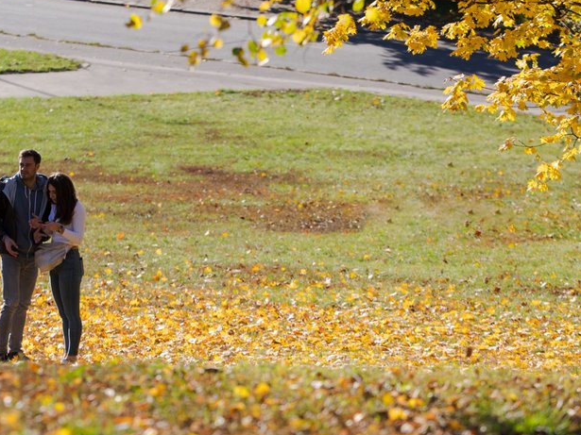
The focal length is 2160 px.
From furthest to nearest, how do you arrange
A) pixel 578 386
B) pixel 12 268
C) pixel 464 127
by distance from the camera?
pixel 464 127 → pixel 12 268 → pixel 578 386

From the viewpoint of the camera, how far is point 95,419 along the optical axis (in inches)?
446

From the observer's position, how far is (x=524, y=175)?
39575 mm

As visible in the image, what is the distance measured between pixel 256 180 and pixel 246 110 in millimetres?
8548

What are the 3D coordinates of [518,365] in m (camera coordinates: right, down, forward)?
(2.15, 1.40, 20.56)

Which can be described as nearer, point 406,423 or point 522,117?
point 406,423

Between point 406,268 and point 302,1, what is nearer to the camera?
point 302,1

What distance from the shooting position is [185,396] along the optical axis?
12.9 m

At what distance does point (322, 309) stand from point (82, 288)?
3.25 metres

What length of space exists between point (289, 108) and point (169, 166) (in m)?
8.01

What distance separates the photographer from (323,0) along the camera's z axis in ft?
47.6

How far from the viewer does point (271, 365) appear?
1670 cm

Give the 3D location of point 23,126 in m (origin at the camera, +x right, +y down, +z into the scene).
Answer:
(-5.34, -1.81, 43.08)

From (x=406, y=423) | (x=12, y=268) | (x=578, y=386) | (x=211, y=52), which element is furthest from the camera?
(x=211, y=52)

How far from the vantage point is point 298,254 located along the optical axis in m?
30.5

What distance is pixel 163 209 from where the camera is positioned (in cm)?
3468

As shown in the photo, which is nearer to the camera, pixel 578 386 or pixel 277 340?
pixel 578 386

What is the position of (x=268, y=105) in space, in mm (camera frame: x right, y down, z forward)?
(-477, -2470, 47506)

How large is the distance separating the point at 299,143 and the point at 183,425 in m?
31.1

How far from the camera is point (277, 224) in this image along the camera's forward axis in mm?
33790

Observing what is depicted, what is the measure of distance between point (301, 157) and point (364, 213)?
20.2ft

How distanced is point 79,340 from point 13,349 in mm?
684

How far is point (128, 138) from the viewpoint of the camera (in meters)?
42.3
